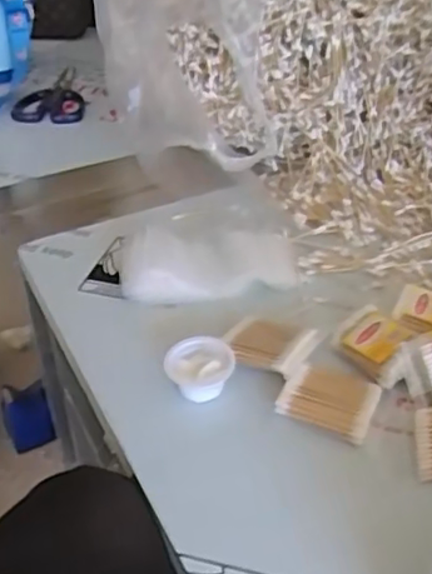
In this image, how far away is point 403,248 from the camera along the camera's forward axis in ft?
2.288

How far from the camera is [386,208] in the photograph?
74.8cm

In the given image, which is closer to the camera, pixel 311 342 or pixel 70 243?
pixel 311 342

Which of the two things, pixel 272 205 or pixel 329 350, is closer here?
pixel 329 350

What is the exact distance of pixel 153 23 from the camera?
812 mm

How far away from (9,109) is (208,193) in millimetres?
333

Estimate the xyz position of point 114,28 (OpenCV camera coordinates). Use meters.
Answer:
(-0.121, -0.312, 0.856)

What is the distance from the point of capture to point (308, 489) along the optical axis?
51.8 centimetres

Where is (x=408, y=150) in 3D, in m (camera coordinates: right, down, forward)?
(0.225, -0.160, 0.809)

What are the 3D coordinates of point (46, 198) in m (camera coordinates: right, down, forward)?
(-0.187, -0.099, 0.805)

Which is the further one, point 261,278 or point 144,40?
point 144,40

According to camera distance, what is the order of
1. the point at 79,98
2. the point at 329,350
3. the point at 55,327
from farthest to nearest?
1. the point at 79,98
2. the point at 55,327
3. the point at 329,350

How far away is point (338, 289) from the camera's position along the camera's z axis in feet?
2.158

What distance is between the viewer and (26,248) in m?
0.722

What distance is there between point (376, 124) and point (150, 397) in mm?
423

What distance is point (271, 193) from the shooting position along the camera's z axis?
2.570 ft

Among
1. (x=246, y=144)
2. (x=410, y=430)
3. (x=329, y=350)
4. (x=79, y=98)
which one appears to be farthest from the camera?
(x=79, y=98)

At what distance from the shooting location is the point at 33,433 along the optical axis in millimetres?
1036

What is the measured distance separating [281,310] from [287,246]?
0.304 feet

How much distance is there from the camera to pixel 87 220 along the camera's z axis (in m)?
0.783

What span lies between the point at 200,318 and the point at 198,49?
0.330m

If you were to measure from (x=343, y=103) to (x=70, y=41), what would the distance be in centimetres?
55.7

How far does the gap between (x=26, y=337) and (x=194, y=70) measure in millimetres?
632
